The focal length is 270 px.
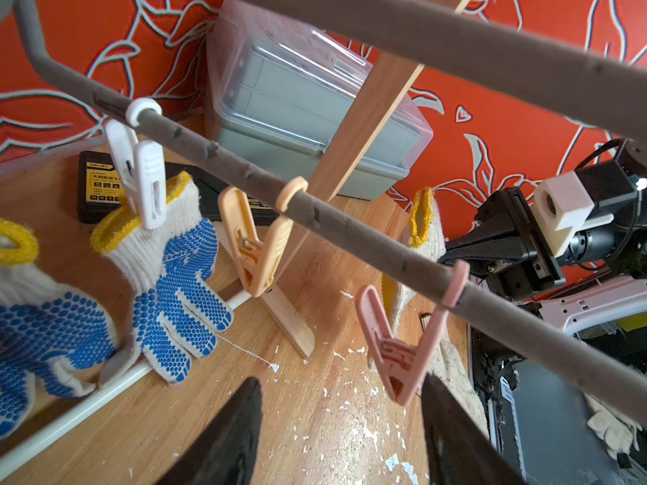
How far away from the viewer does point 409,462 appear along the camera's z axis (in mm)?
373

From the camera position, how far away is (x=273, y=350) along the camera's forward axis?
0.36 meters

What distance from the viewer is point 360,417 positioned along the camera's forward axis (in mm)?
373

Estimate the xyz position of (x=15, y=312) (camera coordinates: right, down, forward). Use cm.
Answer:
(-14.7, 3.1, 14.1)

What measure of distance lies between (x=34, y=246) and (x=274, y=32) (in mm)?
373

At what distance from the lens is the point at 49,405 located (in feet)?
0.80

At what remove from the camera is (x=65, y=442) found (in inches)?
9.32

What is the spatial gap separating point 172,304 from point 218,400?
4.46 inches

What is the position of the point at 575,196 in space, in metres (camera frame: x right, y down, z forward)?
(0.191, -0.032, 0.194)

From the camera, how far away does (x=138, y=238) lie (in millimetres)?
178

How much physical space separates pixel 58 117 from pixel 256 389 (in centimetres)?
44.6

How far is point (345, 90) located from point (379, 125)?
252 mm

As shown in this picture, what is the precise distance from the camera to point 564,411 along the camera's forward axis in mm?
626

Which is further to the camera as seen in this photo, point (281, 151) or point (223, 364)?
point (281, 151)

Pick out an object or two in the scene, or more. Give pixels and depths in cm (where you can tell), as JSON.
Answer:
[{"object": "orange clip", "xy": [254, 251], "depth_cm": 14.4}, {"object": "blue-dotted glove", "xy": [174, 285], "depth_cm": 25.5}, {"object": "white clip", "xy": [141, 184], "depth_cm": 14.5}, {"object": "pink clip", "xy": [400, 356]}, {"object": "hanger bar", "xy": [325, 223]}]

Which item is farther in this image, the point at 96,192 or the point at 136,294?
the point at 96,192

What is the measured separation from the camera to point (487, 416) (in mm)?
495

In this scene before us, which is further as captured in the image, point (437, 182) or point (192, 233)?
point (437, 182)
